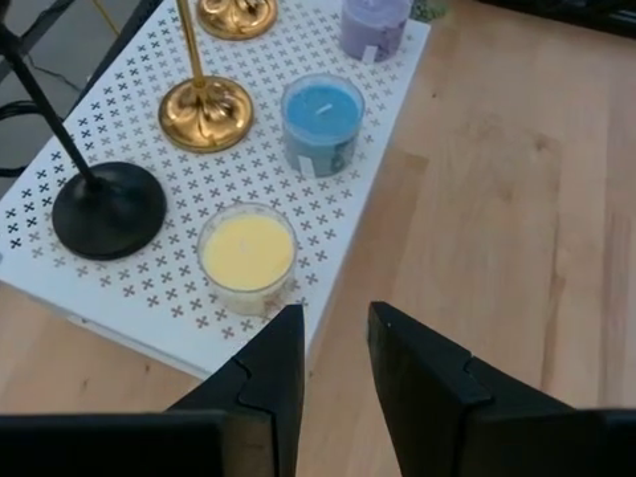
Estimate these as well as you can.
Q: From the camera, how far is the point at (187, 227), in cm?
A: 26.4 cm
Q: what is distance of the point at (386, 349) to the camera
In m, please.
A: 0.091 m
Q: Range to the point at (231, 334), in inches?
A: 9.3 in
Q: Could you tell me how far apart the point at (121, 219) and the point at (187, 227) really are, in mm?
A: 39 mm
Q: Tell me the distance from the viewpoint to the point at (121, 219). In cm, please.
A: 24.4 cm
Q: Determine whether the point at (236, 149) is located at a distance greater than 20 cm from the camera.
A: Yes
